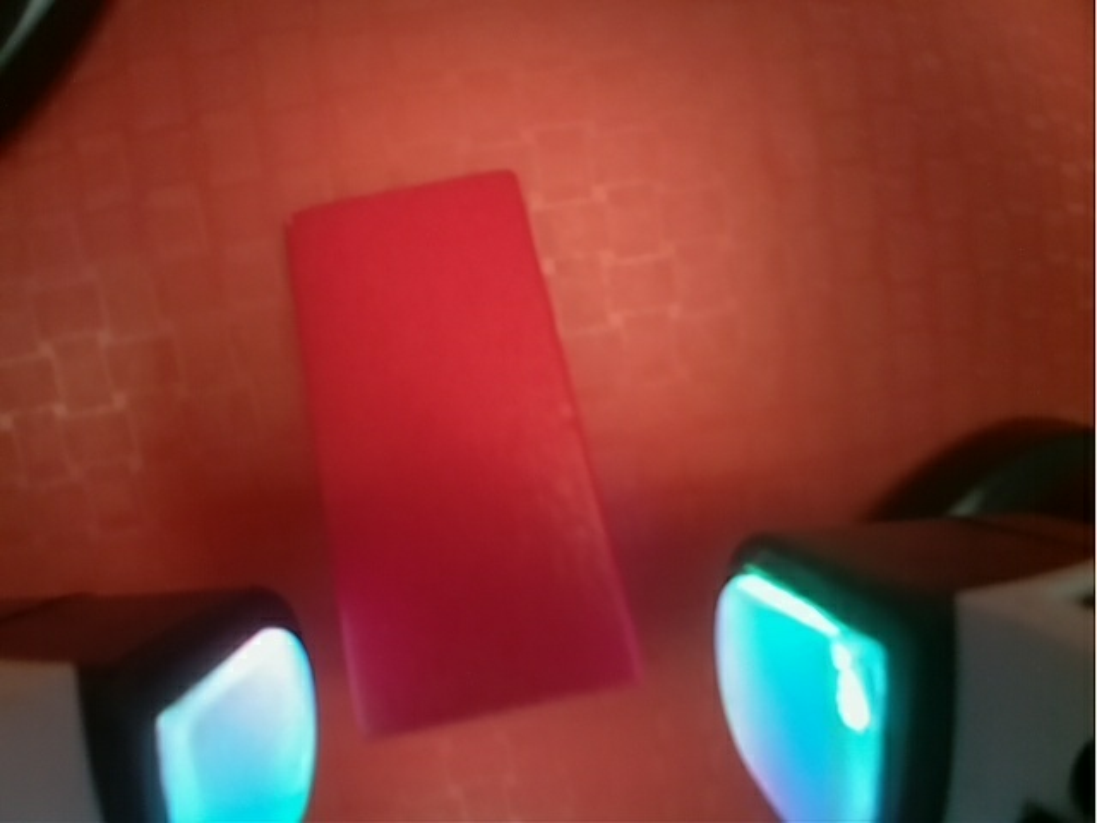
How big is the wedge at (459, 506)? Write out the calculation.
True size ≈ 5.8 cm
Edges: (391, 191), (503, 709)
Size in pixels = sqrt((503 - 391)^2 + (709 - 191)^2) = 530 px
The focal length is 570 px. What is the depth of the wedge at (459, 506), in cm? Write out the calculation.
Depth = focal length * true size / size in pixels = 570 * 5.8 / 530 = 6.2 cm
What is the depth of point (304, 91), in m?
0.068
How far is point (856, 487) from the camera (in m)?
0.082
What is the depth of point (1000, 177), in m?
0.080
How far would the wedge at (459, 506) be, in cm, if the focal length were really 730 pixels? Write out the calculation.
Depth = focal length * true size / size in pixels = 730 * 5.8 / 530 = 8.0 cm
